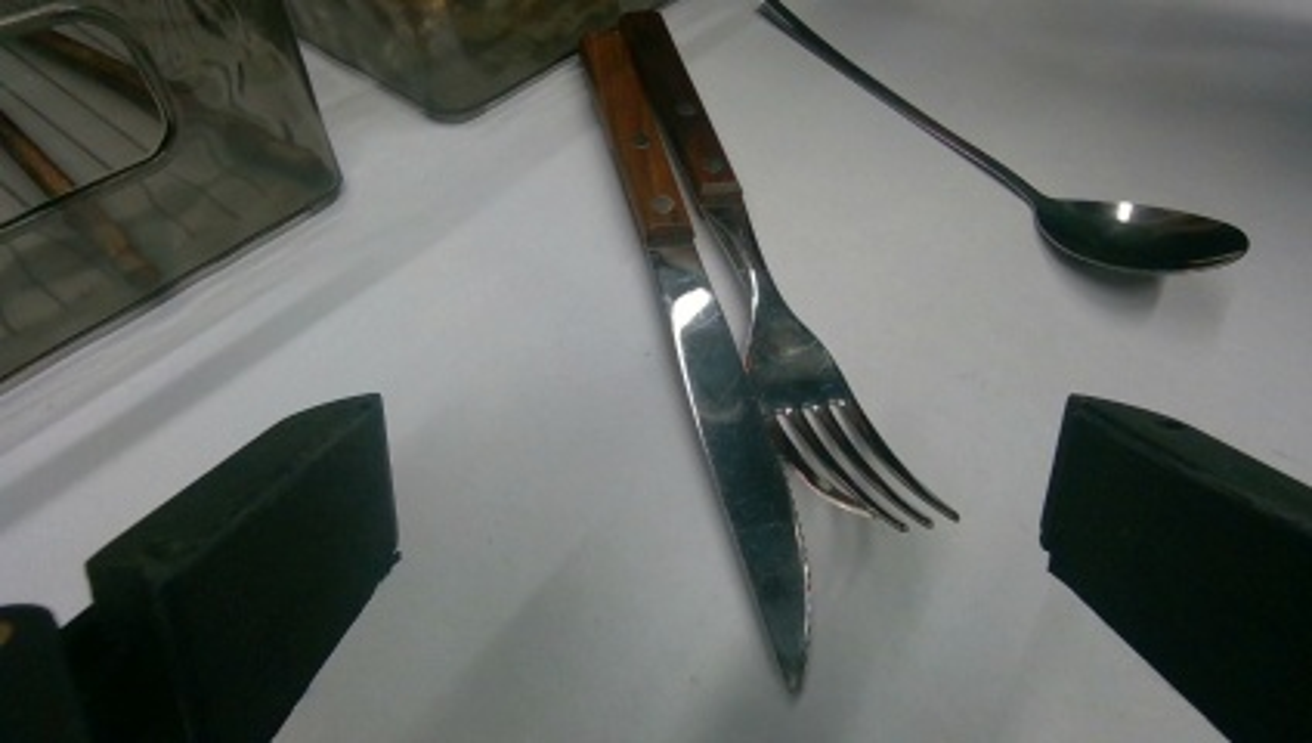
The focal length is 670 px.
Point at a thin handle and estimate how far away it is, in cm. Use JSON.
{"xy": [654, 193], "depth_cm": 18.0}
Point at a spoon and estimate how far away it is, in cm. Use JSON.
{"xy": [1121, 236], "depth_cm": 18.3}
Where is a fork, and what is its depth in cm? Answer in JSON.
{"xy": [837, 450], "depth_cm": 14.4}
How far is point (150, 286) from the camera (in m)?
0.15
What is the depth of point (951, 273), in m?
0.18
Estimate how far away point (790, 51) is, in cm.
24.9
